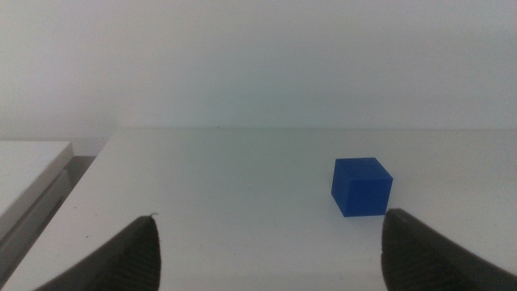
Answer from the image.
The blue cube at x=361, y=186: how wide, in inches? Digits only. 2.7
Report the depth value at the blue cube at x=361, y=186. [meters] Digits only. 0.412
